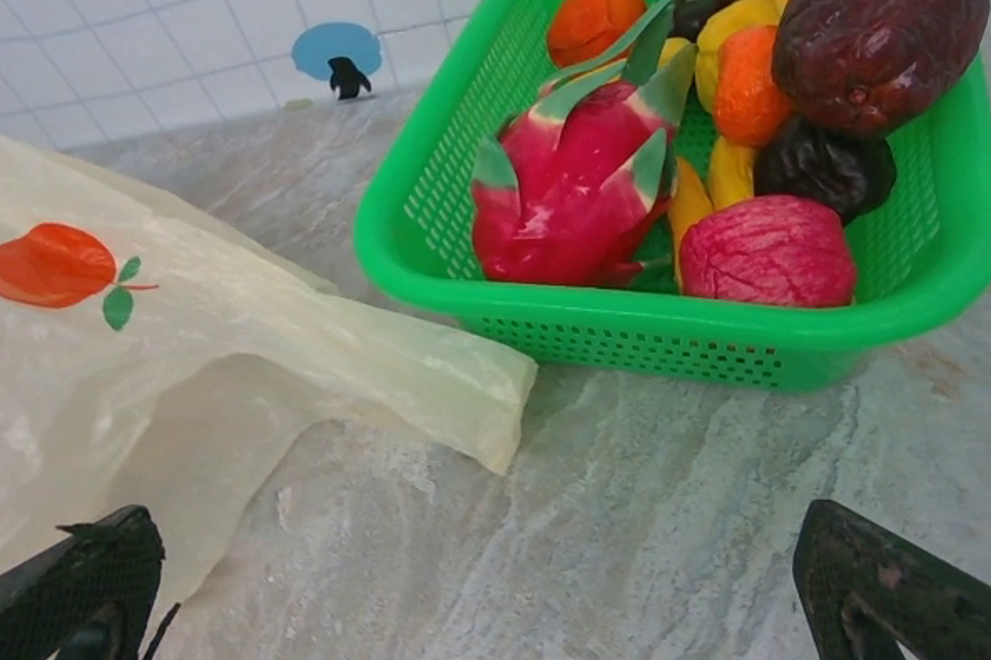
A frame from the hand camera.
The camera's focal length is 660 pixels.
Which way should the camera pan to bring the green basket @ (923,256) to the middle of the frame: right or left?
(1) left
(2) right
(2) right
After the wrist spins the camera 180 degrees about its viewing axis, where does the green basket @ (923,256) appear, right or left?
(1) left
(2) right
(1) left
Judged from the camera's view, is the sentence 'the orange fruit @ (600,10) is not on the gripper's left' true or false?
(1) false
(2) true
(2) true
To drag a selection box from the center of the red dragon fruit @ (575,181) to the center of the orange fruit @ (600,10) in top-origin pixel coordinates, would the y displacement be positive or negative?
(1) negative
(2) positive
(1) negative
If someone viewed this photo upside down, would the orange fruit @ (600,10) look higher than the red dragon fruit @ (575,181) to them?
(1) yes
(2) no
(2) no
Towing the red dragon fruit @ (575,181) and the orange fruit @ (600,10) away from the lens together, is the orange fruit @ (600,10) the trailing one?
(1) no
(2) yes
(1) no
